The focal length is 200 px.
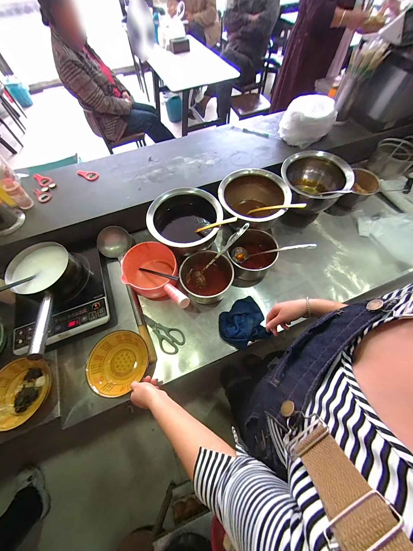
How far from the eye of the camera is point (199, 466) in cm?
32.3

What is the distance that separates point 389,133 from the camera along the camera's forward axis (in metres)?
0.89

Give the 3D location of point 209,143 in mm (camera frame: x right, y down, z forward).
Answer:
(11, -582, 892)

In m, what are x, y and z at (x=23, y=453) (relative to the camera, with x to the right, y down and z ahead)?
(-0.942, 0.914, 1.048)

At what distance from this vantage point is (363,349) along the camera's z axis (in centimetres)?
22.3

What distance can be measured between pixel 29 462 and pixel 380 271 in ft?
6.04

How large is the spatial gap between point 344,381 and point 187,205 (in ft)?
2.35

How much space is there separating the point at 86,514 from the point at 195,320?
117.3cm

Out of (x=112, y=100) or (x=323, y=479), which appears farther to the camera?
(x=112, y=100)

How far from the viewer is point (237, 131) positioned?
901mm

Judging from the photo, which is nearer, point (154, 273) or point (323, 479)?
point (323, 479)

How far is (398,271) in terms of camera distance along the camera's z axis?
72.2 cm

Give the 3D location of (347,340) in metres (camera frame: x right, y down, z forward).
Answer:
(0.158, 0.072, 0.229)

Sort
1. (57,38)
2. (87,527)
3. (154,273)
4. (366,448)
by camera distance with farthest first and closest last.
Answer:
(57,38) → (87,527) → (154,273) → (366,448)

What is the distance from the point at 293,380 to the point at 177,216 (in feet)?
2.27

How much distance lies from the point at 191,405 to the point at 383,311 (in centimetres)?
119.5

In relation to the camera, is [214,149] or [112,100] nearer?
[214,149]

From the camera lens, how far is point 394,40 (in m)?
0.72

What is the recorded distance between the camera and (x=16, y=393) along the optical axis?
561 mm

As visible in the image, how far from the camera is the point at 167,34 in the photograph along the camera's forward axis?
180.6 centimetres

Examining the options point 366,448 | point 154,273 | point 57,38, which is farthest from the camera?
point 57,38

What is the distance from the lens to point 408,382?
0.548 feet

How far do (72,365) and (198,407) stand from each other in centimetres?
80.8
